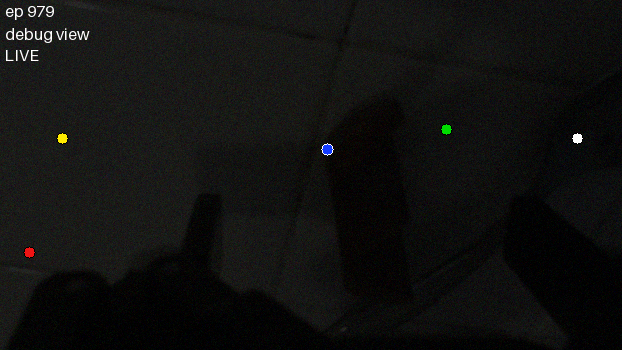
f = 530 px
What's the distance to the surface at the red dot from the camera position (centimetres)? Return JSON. {"estimate_cm": 19.7}
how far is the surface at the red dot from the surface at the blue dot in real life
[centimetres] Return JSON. {"estimate_cm": 12.2}
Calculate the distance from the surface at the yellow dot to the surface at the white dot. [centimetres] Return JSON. {"estimate_cm": 16.3}
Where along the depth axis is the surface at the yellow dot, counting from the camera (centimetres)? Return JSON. {"estimate_cm": 17.2}
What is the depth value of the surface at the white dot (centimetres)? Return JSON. {"estimate_cm": 16.7}
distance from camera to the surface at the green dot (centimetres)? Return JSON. {"estimate_cm": 17.9}
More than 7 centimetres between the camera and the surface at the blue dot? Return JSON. {"estimate": true}
